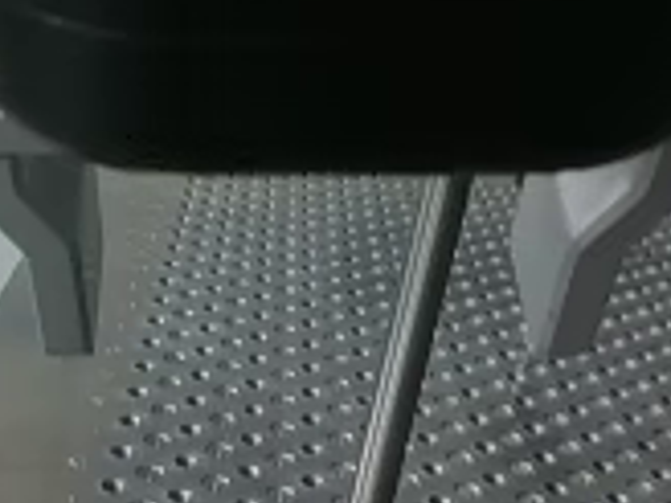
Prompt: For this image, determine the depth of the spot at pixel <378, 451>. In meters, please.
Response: Around 0.320 meters

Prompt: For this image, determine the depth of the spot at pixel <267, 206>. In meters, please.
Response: Around 0.623 meters

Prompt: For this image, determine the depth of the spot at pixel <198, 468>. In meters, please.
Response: Around 0.382 meters

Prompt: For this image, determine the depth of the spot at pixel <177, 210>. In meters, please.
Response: Around 0.595 meters

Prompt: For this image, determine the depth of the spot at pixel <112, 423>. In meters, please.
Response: Around 0.397 meters

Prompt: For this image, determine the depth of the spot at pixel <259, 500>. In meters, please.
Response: Around 0.371 meters

